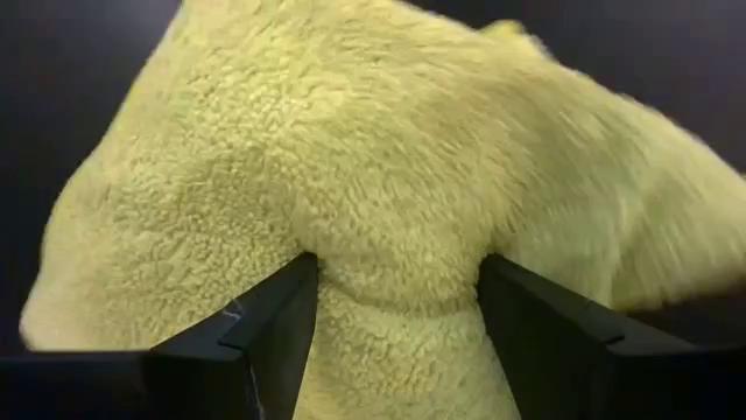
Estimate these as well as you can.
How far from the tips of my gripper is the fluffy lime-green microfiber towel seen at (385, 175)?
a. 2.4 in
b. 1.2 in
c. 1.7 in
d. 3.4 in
b. 1.2 in
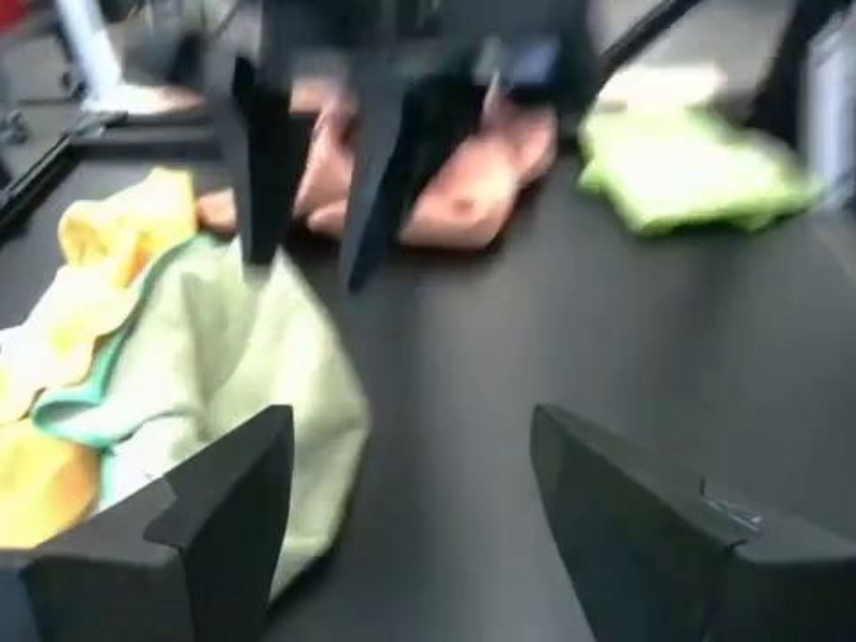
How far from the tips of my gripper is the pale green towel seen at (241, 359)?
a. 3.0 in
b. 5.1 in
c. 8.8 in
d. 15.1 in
c. 8.8 in
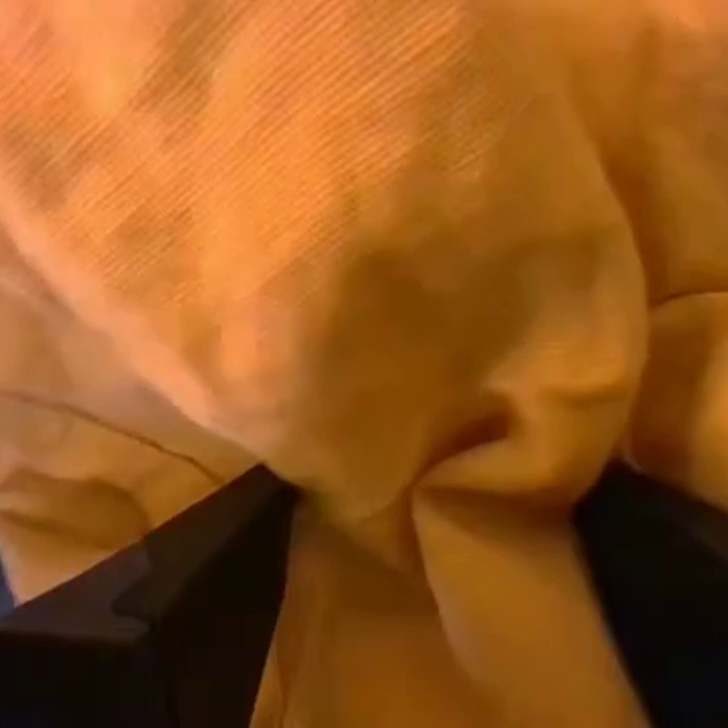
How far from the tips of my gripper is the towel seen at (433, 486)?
0.7 in.
